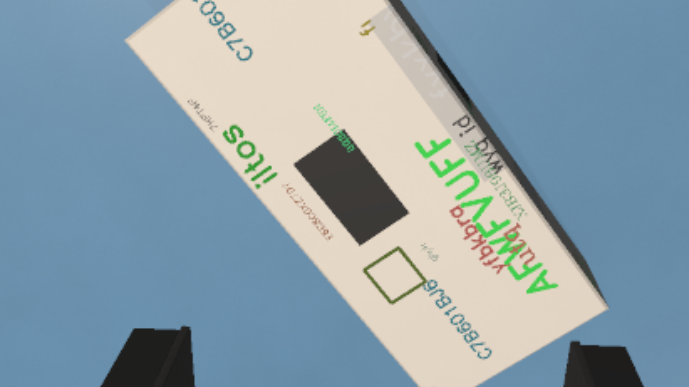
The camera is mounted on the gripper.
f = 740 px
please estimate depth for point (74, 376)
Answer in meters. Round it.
In camera coordinates, point (74, 376) has a depth of 0.25 meters.
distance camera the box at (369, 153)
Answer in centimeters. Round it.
The box at (369, 153) has a depth from the camera of 18 centimeters.
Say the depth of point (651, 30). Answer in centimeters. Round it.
Relative to the camera, point (651, 30) sits at a depth of 19 centimeters.
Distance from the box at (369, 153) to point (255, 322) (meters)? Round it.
A straight line from point (255, 322) to the box at (369, 153) would be 0.08 meters long.
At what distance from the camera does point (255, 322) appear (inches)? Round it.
The depth of point (255, 322) is 9 inches.
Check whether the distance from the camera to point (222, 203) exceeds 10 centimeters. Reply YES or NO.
YES.
